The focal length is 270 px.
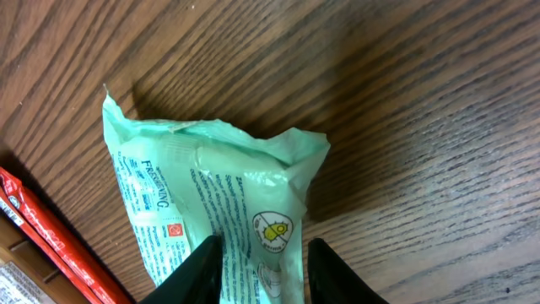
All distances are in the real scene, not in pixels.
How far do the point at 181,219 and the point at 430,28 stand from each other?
0.10m

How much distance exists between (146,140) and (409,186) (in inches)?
3.51

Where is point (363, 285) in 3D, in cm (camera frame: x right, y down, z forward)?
(2.2, 3.1, 6.2)

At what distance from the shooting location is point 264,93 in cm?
9.2

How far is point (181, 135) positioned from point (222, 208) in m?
0.03

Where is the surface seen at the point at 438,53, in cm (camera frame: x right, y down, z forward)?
(4.6, -2.6, 7.3)

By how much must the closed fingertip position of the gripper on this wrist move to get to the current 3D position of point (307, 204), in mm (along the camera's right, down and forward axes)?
(15, -14, 10)

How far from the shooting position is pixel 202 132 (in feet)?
0.30

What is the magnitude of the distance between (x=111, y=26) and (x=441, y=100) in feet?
0.37

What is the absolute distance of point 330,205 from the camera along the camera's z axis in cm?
10.2

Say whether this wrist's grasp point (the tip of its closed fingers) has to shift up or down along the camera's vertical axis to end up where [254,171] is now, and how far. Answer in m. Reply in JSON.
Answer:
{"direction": "up", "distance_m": 0.029}

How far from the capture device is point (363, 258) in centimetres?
10.6

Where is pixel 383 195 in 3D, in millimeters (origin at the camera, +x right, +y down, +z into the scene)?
(40, 15, 94)

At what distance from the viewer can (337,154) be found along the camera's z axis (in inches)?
3.66

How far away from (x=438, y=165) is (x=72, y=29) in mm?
141

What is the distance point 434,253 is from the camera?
96 millimetres

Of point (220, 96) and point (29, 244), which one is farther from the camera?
point (29, 244)

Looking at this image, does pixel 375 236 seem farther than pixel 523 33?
Yes

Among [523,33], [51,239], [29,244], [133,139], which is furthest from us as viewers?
[29,244]

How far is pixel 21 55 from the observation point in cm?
11.9

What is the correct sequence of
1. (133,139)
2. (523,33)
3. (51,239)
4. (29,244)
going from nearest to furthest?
(523,33) < (133,139) < (51,239) < (29,244)

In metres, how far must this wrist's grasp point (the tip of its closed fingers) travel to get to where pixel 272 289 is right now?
0.01

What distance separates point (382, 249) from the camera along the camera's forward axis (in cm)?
10.2

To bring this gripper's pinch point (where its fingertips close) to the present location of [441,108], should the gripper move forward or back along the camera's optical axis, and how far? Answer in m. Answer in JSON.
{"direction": "back", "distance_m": 0.017}

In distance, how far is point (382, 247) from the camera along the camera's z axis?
0.334 feet

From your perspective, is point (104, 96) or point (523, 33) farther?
point (104, 96)

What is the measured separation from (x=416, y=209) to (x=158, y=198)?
0.09 metres
